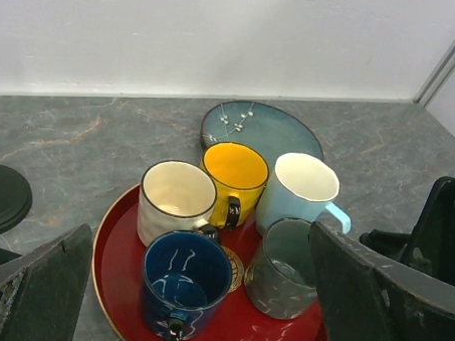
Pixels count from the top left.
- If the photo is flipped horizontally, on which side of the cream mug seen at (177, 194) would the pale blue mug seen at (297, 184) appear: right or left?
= left
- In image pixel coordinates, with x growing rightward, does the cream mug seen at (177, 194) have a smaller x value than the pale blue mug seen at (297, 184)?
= yes
